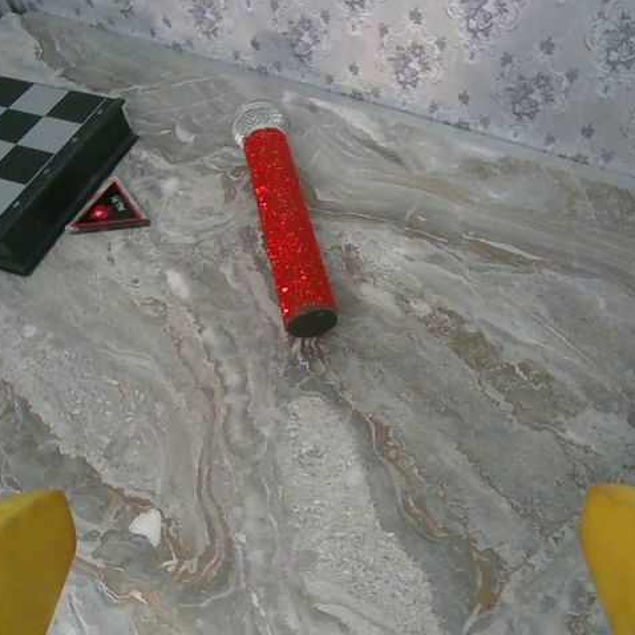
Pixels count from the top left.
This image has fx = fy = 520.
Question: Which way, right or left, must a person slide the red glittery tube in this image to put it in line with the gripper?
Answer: right

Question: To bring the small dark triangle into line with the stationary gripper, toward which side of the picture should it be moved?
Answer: right

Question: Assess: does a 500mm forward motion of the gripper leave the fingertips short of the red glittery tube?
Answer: nope

